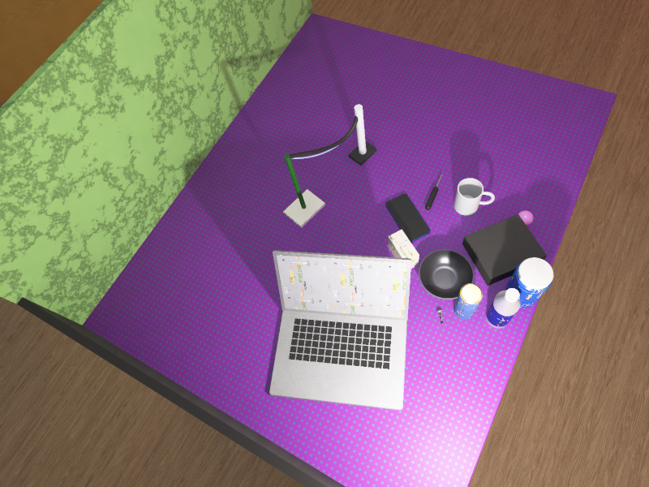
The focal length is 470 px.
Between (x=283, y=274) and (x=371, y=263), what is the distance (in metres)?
0.236

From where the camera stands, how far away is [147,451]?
2037 millimetres

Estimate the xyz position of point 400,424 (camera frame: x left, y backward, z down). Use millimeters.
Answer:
(-185, -1148, 443)

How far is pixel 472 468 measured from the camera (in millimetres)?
1088

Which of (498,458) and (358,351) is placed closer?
(358,351)

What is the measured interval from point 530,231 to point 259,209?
789 millimetres

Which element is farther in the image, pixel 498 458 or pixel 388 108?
pixel 498 458

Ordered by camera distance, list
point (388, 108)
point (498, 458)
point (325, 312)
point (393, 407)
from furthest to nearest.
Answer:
point (498, 458) > point (388, 108) > point (325, 312) > point (393, 407)

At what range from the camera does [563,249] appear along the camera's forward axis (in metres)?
2.186

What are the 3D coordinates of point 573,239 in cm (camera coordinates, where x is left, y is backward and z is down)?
(-116.3, -220.1, -1.7)

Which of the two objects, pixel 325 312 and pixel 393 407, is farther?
pixel 325 312

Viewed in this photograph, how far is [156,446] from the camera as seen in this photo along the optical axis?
2042 mm

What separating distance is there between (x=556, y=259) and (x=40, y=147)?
81.12 inches

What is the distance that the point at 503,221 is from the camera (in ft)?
4.233

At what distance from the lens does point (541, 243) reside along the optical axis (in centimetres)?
130.2

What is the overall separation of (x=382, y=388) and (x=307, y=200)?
595mm

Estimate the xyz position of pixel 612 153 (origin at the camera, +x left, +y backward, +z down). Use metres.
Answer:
(-1.453, -2.369, -0.451)

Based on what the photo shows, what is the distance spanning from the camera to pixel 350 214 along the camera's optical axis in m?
1.421

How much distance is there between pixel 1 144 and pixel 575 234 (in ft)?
7.315

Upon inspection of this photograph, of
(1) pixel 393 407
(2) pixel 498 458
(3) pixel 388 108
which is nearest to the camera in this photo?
(1) pixel 393 407

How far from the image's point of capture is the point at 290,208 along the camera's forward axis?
1.441 metres

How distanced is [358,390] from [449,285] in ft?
1.223

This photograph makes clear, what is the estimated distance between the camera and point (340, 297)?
1.233m
